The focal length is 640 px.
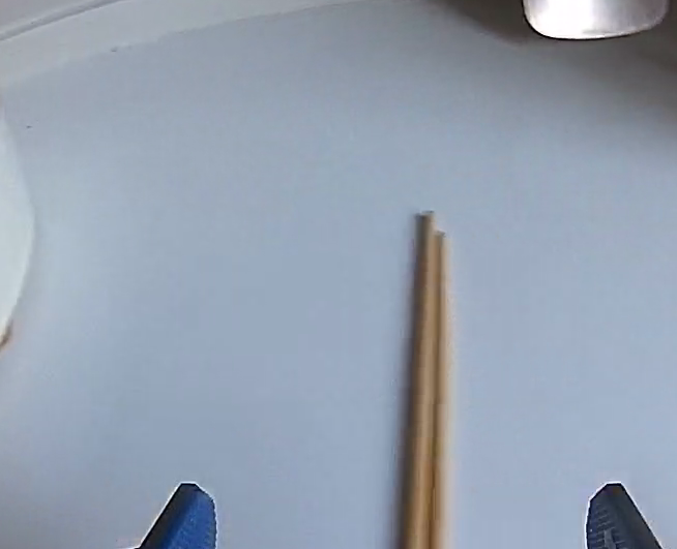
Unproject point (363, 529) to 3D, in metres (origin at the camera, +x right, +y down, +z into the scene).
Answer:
(0.008, 0.091, 0.214)

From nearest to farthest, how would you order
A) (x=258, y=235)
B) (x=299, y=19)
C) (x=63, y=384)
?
(x=63, y=384) < (x=258, y=235) < (x=299, y=19)

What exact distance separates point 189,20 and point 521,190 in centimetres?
28.2

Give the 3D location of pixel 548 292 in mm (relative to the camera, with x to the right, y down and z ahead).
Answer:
(89, 7, 261)

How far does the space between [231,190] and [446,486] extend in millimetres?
187

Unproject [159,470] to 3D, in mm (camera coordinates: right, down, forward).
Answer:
(-73, 77, 240)

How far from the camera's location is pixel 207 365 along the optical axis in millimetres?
266

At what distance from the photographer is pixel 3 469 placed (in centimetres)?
25.1

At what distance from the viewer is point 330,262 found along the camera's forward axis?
0.288 m

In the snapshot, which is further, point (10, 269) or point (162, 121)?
point (162, 121)

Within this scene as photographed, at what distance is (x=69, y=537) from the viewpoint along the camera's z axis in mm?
228

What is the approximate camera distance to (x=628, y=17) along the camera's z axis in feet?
1.127

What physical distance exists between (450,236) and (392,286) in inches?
1.48

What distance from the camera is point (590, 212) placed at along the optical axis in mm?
283

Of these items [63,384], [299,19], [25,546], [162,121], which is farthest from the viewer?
[299,19]

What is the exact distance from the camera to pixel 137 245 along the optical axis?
1.033ft

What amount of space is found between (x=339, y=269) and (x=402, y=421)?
3.10 inches

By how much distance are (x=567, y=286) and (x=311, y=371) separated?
11.5cm

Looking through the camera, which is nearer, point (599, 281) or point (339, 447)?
point (339, 447)

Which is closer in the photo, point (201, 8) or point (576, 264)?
point (576, 264)

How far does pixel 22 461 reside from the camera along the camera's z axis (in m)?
0.252

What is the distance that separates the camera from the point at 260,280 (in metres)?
0.288

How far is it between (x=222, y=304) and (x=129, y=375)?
0.052m
